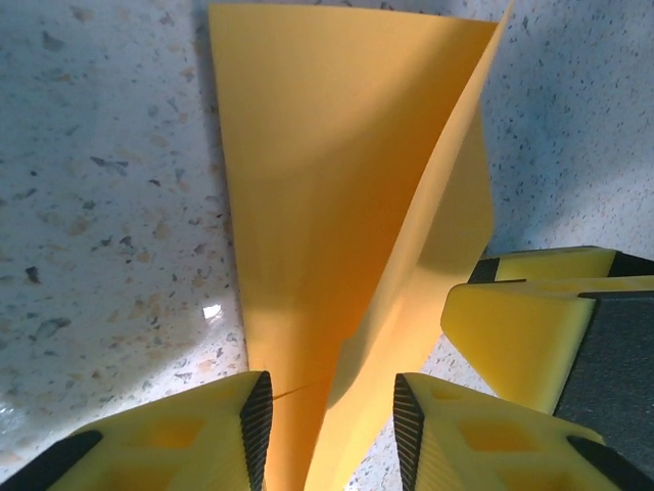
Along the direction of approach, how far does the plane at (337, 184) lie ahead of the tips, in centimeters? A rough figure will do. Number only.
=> 4
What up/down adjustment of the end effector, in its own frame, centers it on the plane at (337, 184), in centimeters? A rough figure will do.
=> up 4
